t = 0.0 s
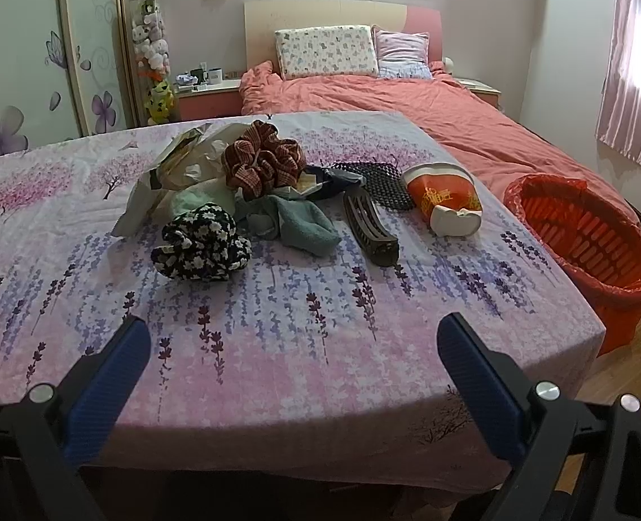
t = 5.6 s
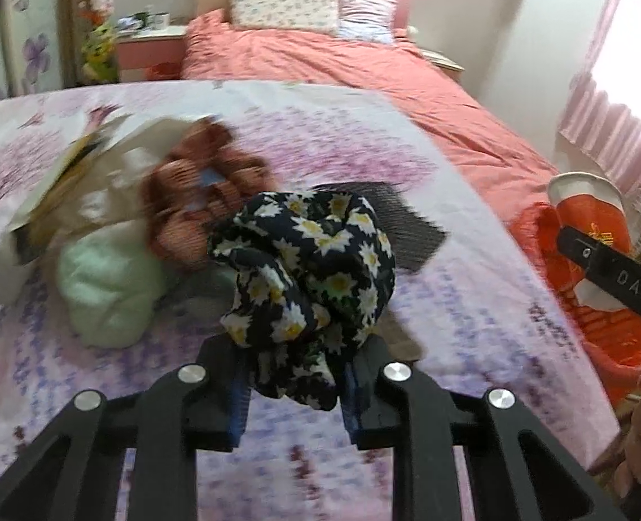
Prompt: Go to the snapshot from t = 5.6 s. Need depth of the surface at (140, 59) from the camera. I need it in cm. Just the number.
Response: 151.9

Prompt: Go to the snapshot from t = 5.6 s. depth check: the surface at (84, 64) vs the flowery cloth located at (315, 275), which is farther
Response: surface at (84, 64)

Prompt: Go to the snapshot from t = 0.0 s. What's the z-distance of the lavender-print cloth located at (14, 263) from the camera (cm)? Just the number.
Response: 27.7

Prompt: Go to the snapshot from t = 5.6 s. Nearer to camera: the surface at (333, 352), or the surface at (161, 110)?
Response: surface at (333, 352)

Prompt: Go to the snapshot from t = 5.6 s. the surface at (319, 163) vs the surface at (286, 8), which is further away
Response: surface at (286, 8)

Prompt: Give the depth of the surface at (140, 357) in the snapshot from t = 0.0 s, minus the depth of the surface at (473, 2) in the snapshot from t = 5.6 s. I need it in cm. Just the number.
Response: -198.7

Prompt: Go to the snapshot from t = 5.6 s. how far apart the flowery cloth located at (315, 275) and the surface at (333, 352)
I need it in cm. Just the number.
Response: 2.1

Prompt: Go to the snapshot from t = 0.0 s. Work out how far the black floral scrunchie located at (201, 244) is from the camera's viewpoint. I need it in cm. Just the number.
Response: 27.0

